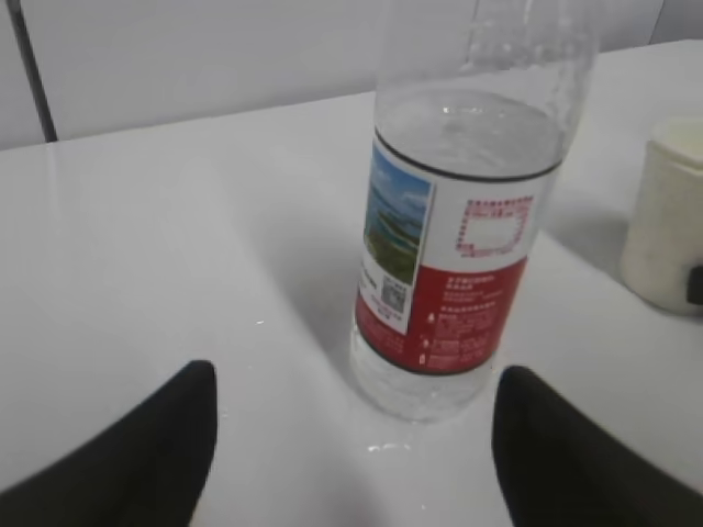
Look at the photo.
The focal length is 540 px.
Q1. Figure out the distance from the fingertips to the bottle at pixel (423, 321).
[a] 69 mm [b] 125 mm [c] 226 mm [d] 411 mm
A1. [a] 69 mm

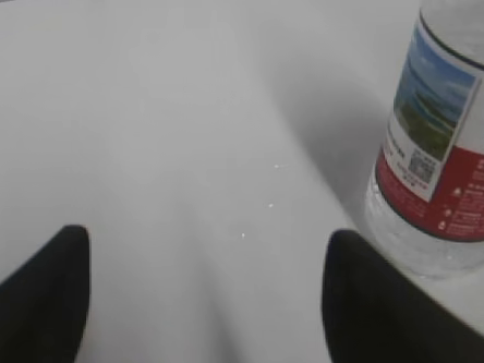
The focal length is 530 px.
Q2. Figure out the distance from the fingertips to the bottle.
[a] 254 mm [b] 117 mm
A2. [b] 117 mm

